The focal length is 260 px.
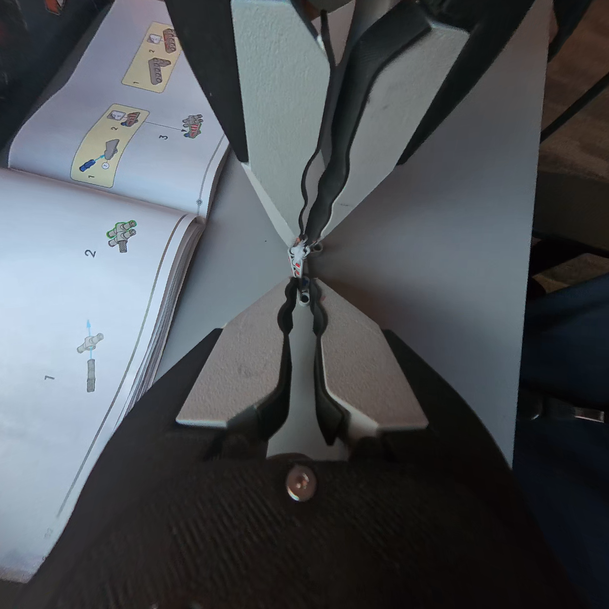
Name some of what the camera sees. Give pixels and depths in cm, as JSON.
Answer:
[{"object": "open instruction booklet", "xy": [99, 264], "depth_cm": 13.9}]

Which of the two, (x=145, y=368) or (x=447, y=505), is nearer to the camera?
(x=447, y=505)

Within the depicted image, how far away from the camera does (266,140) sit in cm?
8.4

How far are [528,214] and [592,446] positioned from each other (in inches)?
6.43

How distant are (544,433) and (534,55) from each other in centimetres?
34.2

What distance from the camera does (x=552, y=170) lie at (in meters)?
1.223

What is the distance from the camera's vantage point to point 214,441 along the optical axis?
6.1 cm

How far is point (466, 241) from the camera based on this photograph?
0.617 feet

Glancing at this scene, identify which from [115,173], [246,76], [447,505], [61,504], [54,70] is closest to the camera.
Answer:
[447,505]

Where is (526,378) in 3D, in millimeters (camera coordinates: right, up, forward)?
(182, -61, 210)

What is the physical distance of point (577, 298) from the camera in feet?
0.691

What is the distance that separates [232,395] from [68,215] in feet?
0.485

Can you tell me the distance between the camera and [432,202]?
194 mm

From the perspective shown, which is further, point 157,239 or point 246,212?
point 246,212

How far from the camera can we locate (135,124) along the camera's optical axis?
178 millimetres

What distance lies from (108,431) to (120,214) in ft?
0.381

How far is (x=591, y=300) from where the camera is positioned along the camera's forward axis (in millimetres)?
199

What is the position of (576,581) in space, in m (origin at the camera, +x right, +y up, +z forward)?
(0.154, -0.156, 0.144)
